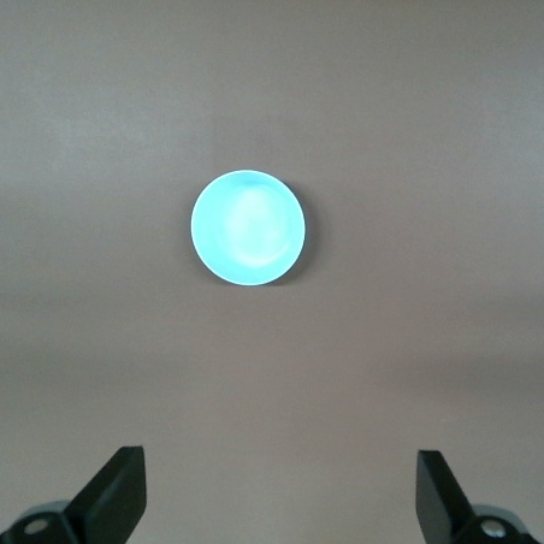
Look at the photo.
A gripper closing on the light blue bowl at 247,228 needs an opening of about 12.0 centimeters.
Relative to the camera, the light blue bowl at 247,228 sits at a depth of 52.6 centimeters.
